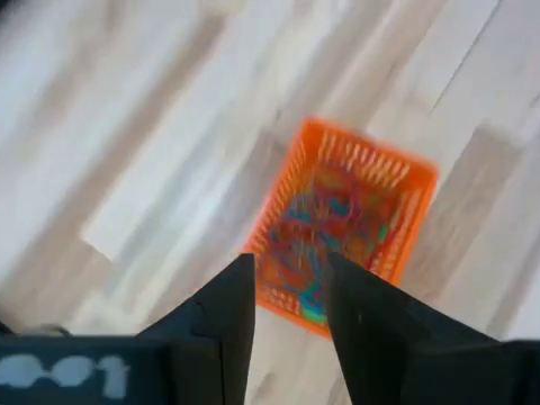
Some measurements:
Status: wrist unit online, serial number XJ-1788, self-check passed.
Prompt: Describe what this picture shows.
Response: A blurry view past two dark gripper fingers shows an orange plastic basket of colorful, stringy items on a pale wood-patterned surface.

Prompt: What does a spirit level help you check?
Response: It helps you check whether a surface is perfectly horizontal or vertical.

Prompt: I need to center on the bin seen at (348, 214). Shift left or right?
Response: right

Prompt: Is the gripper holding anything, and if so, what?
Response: No, the gripper doesn't appear to be holding anything.

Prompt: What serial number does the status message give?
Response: The serial number is XJ-1788.

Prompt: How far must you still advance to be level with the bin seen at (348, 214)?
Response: 18.8 centimeters

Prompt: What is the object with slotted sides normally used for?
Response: Storing small items

